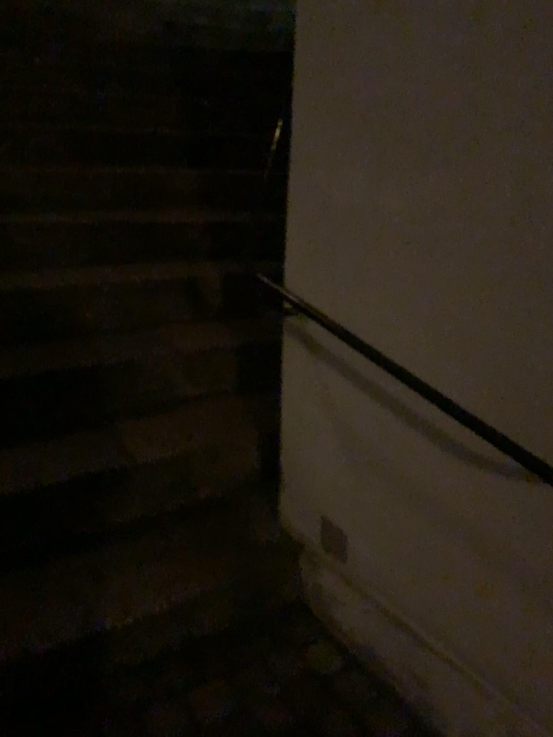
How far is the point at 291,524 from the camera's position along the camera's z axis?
1709mm

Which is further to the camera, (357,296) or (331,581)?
(331,581)

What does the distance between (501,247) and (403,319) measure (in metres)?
0.27

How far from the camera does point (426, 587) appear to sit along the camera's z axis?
4.33 ft

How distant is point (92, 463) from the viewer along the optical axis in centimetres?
173

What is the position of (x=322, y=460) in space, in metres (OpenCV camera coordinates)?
(0.12, 0.25, 1.54)

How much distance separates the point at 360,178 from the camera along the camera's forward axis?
1281mm

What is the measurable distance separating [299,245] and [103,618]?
38.5 inches

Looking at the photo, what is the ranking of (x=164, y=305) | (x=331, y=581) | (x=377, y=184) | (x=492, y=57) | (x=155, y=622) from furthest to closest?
(x=164, y=305) → (x=331, y=581) → (x=155, y=622) → (x=377, y=184) → (x=492, y=57)

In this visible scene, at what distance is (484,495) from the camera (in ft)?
3.81

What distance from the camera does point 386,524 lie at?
1394mm

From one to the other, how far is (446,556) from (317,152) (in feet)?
2.96

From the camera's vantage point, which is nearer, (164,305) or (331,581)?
(331,581)

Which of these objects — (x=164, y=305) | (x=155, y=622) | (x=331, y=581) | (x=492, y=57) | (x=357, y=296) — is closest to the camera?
(x=492, y=57)

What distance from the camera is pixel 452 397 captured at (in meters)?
1.18

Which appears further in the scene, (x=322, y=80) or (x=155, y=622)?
(x=155, y=622)

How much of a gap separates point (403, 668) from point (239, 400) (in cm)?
102

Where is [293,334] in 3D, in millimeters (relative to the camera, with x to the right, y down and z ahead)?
(46, -66, 1561)

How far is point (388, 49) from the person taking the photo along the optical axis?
1163 millimetres

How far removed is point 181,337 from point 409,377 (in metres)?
1.25

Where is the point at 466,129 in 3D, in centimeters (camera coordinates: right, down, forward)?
(32, -39, 105)

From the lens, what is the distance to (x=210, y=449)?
6.17 ft

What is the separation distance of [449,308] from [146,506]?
1077 mm
